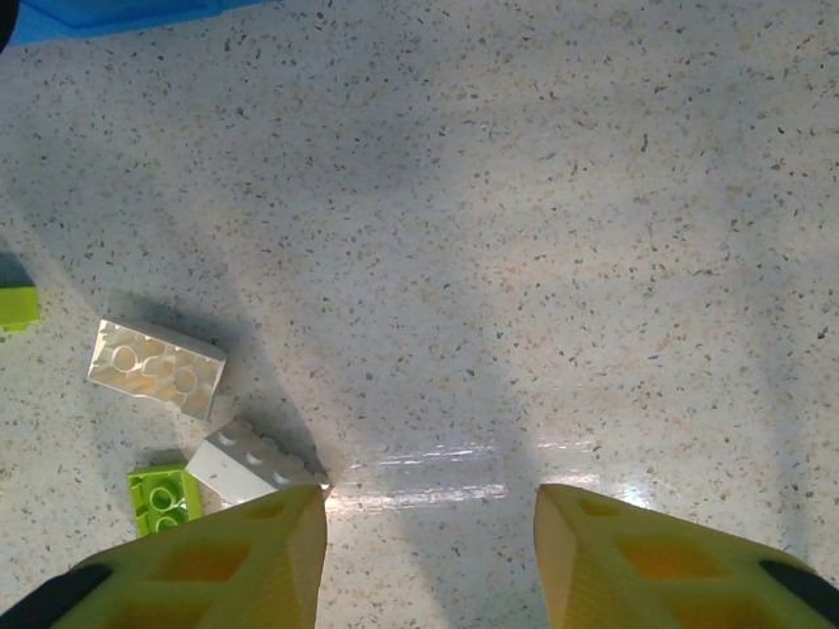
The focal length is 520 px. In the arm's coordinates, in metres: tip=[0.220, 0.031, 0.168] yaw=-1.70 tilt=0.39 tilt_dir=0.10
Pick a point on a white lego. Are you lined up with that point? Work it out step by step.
White lego: at (150, 361)
Where the gripper would land: (458, 365)
Gap right in the image ≈ -0.147 m
Gap up in the image ≈ 0.004 m
Image right, in the arm's axes = (cos(yaw), sin(yaw)) = (cos(-1.70), sin(-1.70)) = (-0.129, -0.992)
Image up, in the arm's axes = (-sin(yaw), cos(yaw)) = (0.992, -0.129)
Move = gap right × image right + gap up × image up = -0.147 × (-0.129, -0.992) + 0.004 × (0.992, -0.129) = (0.023, 0.145) m
New position = tip + move = (0.220, 0.031) + (0.023, 0.145) = (0.243, 0.176) m
Distance to move = √(0.023² + 0.145²) = 0.147 m
Lined up (within 0.02 m)? 0.147 ≥ 0.02, so no
